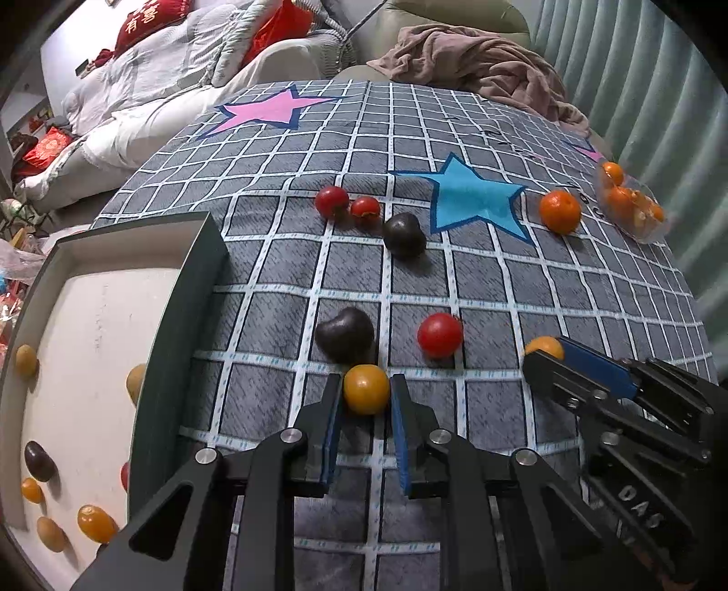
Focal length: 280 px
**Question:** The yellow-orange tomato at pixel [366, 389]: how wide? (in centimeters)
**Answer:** Approx. 1.9 cm.

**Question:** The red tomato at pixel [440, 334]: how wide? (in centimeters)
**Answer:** Approx. 2.3 cm.

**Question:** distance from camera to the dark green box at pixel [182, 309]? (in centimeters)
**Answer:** Approx. 11.9 cm.

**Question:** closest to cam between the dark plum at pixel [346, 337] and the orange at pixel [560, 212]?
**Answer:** The dark plum.

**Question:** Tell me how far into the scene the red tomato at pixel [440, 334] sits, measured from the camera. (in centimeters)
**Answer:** Approx. 12.6 cm.

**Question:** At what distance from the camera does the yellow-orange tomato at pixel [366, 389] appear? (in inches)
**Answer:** Approx. 4.3 in.

